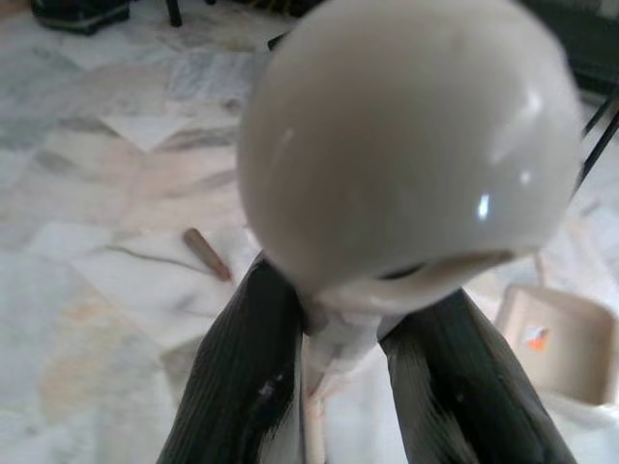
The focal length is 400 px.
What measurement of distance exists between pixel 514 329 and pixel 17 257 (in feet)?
3.822

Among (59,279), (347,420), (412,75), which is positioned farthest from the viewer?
(59,279)

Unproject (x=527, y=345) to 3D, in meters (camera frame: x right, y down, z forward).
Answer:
(0.466, 0.252, 0.855)

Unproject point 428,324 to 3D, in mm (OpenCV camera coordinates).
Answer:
(21, 17, 72)

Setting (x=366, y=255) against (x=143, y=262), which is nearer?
(x=366, y=255)

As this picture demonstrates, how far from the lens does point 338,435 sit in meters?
0.738

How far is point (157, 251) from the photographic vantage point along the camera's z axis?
95.4 cm

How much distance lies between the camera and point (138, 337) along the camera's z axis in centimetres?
83.5

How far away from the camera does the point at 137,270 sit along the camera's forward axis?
0.923 m

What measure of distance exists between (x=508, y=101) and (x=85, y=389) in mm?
936

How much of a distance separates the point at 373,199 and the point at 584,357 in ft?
3.268

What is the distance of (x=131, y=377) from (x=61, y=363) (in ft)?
0.498

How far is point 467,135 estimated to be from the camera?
0.213 feet

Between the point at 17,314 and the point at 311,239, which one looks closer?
the point at 311,239

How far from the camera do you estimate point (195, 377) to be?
0.208 feet

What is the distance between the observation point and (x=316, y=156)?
7.0cm

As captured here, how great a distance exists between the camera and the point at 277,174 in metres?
0.075
